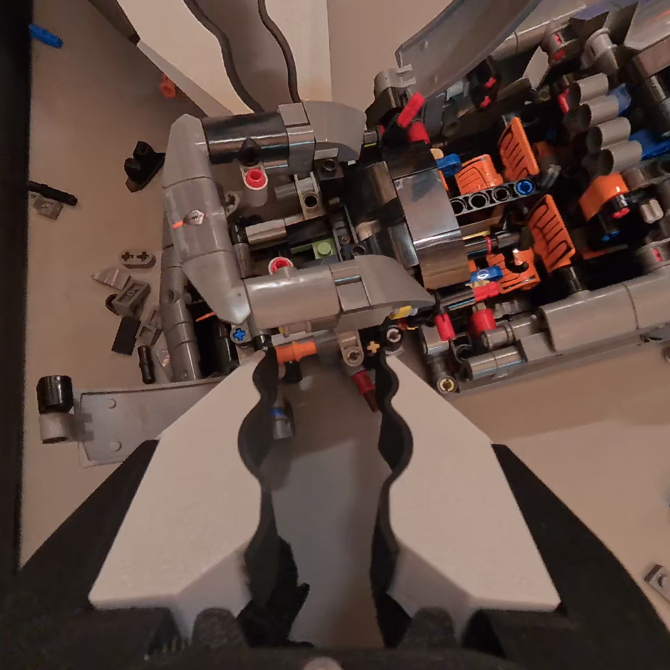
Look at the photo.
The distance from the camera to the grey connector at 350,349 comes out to 5.8 inches.
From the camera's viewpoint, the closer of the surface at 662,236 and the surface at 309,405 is the surface at 662,236.
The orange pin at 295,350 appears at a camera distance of 5.9 inches.
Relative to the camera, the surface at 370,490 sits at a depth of 6.2 inches.
